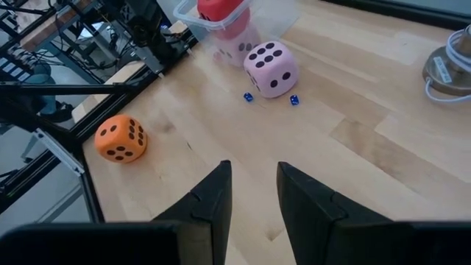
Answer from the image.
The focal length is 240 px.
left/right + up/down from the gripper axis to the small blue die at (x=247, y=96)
right: 0.7 inches, down: 2.1 inches
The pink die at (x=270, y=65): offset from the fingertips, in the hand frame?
right: 2.1 inches, up: 0.6 inches, forward: 13.7 inches
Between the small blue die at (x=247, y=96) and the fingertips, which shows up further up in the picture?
the small blue die at (x=247, y=96)
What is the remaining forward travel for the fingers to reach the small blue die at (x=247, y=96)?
15.8 inches
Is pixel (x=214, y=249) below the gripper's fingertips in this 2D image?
yes
